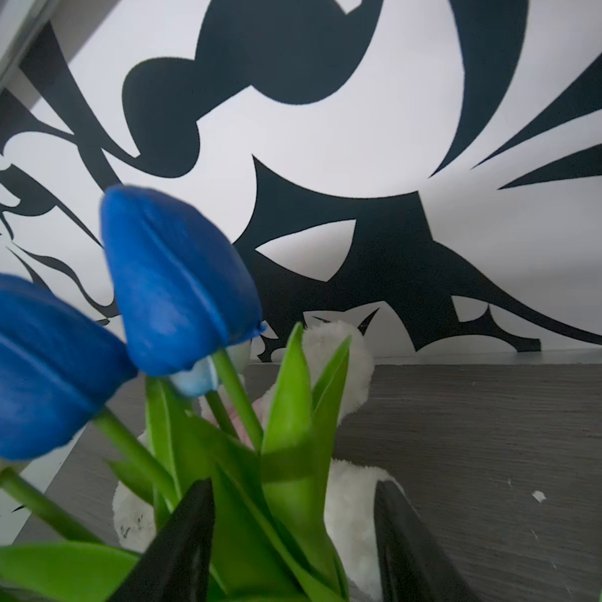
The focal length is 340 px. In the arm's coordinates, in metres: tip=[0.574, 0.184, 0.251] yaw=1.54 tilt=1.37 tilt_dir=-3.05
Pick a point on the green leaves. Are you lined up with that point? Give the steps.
Green leaves: pixel (297, 443)
Where the gripper would land if it went straight down: below the image
Offset right in the image ≈ 0.000 m
Offset up in the image ≈ 0.011 m
Image right, in the arm's axes = (cos(yaw), sin(yaw)) = (cos(1.54), sin(1.54)) = (0.031, 1.000)
Image up, in the arm's axes = (-sin(yaw), cos(yaw)) = (-1.000, 0.031)
Move = offset right * image right + offset up * image up = 0.000 * (0.031, 1.000) + 0.011 * (-1.000, 0.031) = (-0.011, 0.000) m
Target = tip + move = (0.574, 0.184) + (-0.011, 0.000) = (0.563, 0.184) m
Length of the move = sqrt((-0.011)^2 + 0.000^2) = 0.011 m
Lined up (within 0.02 m)? 0.011 < 0.02, so yes
